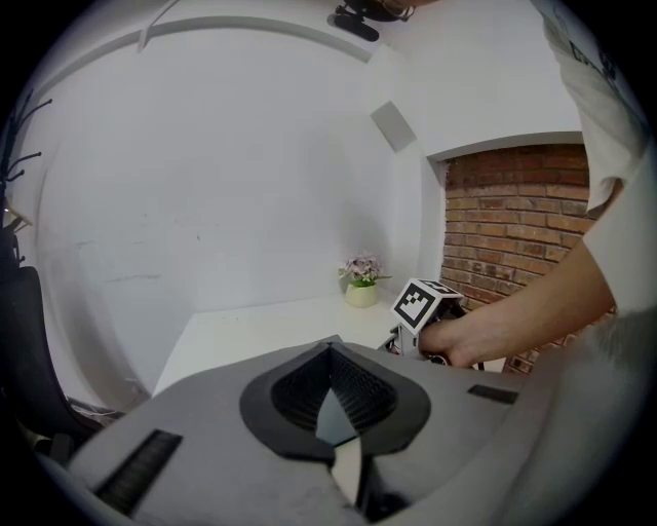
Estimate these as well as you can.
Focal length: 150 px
Between the surface at column 438, row 265 and the surface at column 316, row 130, which is at greater depth?
The surface at column 438, row 265.

If you measured from the camera, would the surface at column 398, row 223 or the surface at column 294, row 292 be closer?
The surface at column 294, row 292.

How far away from the viewer does the surface at column 217, row 185 sit? No need to be exact.
42 cm.

Say the depth of the surface at column 278, row 146. No need to be exact.
49 cm.

Estimate the real-world distance between the surface at column 438, row 265 and the surface at column 398, row 223. No need to be exact.
33 cm.

Camera-to-surface at column 291, row 275 range? No need to be exact.
59 cm.

